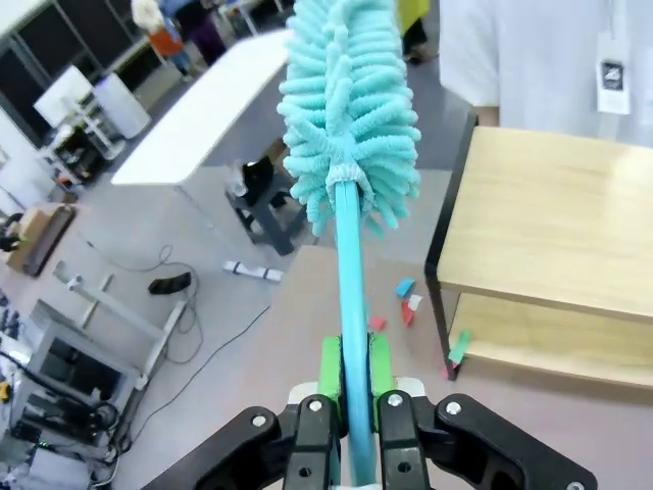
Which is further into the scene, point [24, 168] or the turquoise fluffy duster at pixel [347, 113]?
point [24, 168]
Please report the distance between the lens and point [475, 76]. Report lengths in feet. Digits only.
2
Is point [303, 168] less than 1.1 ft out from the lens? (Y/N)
Y
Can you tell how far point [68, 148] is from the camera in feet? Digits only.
12
